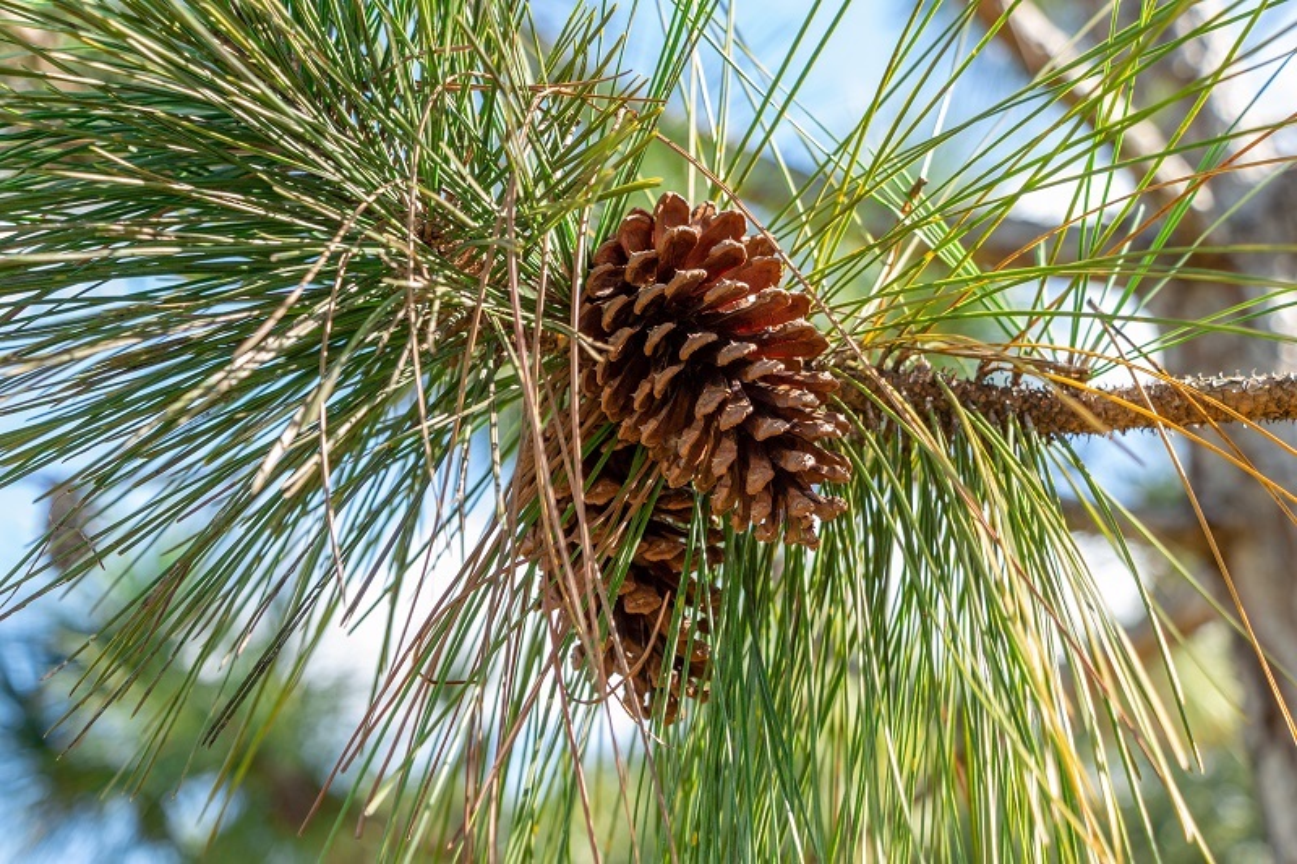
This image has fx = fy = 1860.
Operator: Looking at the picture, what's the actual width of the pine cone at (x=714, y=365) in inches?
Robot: 2.3 inches
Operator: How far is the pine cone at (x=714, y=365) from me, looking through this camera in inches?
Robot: 19.5 inches
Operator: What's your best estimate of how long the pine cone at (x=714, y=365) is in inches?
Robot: 3.9 inches
